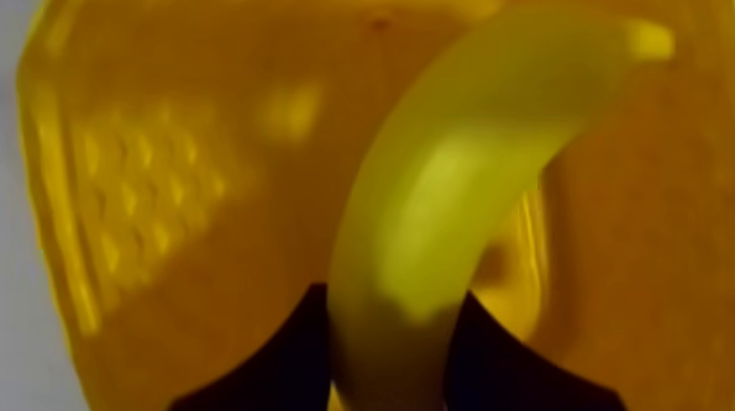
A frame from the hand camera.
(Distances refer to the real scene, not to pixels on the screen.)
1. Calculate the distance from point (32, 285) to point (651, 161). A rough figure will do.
The distance is about 327 mm.
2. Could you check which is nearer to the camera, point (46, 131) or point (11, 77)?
I'd say point (46, 131).
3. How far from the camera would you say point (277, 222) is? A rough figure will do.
I'd estimate 191 mm.
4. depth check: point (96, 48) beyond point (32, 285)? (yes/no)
No.
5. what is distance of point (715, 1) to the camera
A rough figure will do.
I'd estimate 86 mm.
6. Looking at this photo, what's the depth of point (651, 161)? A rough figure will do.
I'd say 126 mm.
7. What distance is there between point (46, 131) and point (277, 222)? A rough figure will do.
Roughly 97 mm in a straight line.
